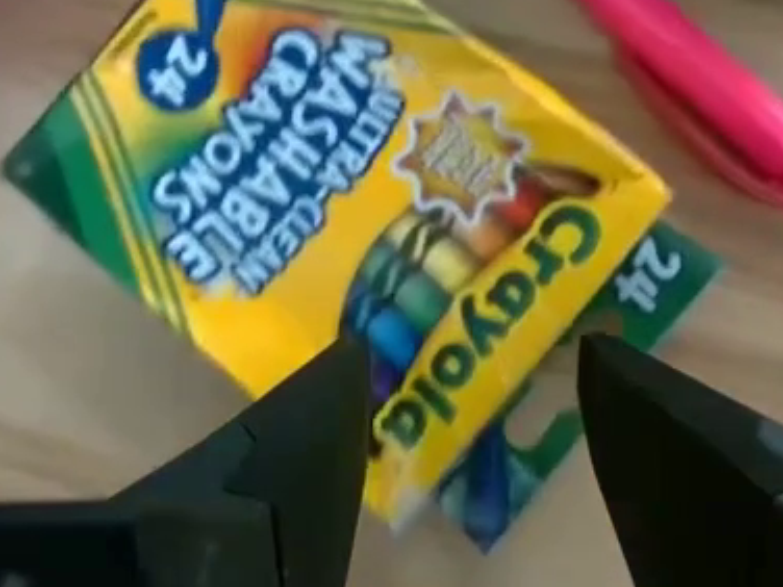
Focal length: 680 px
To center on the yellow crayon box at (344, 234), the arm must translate left.
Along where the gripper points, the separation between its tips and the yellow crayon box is 0.008 meters.
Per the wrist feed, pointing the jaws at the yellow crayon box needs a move up.
